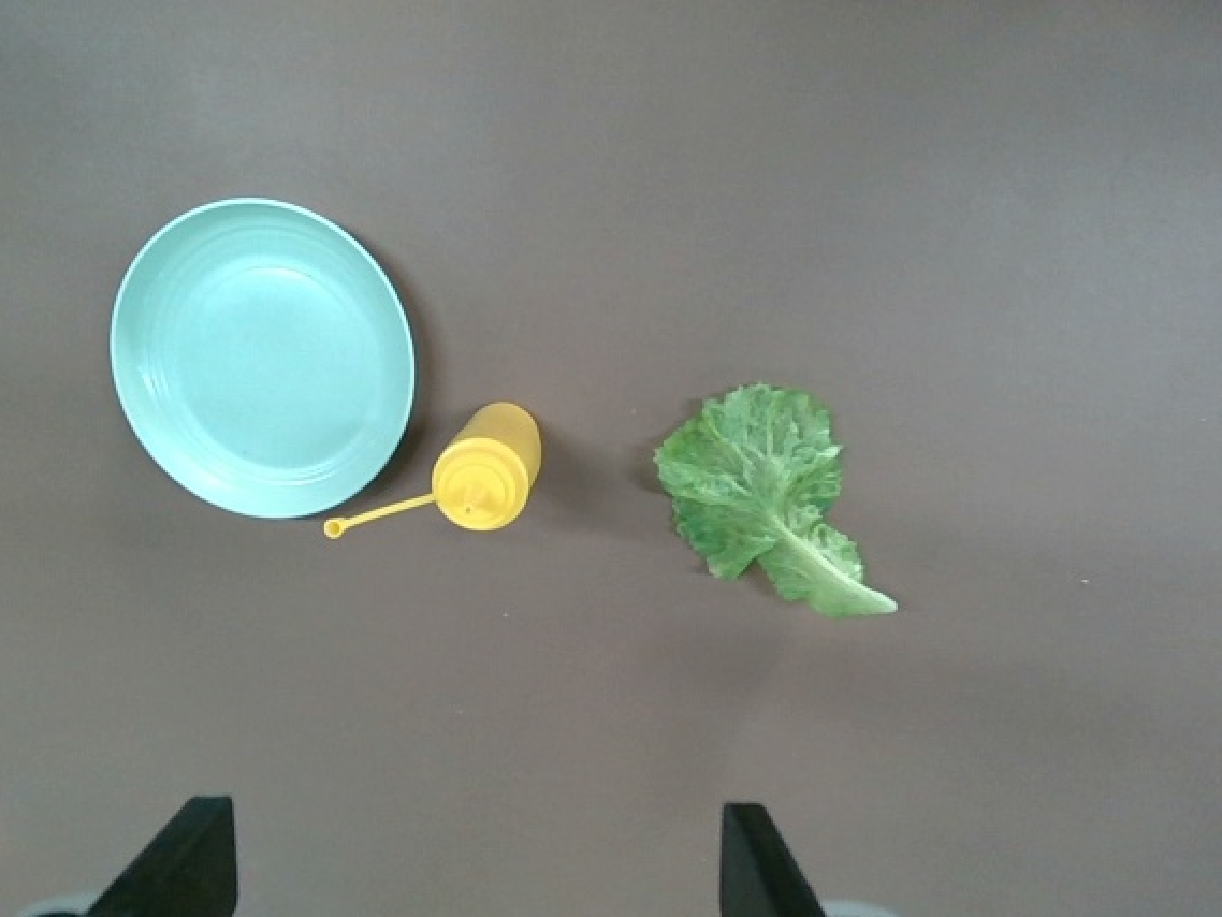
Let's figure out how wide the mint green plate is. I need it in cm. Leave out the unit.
19.9

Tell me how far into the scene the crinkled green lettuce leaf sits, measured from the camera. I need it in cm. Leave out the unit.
51.8

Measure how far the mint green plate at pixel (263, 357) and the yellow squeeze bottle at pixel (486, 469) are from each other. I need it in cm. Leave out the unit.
22.4

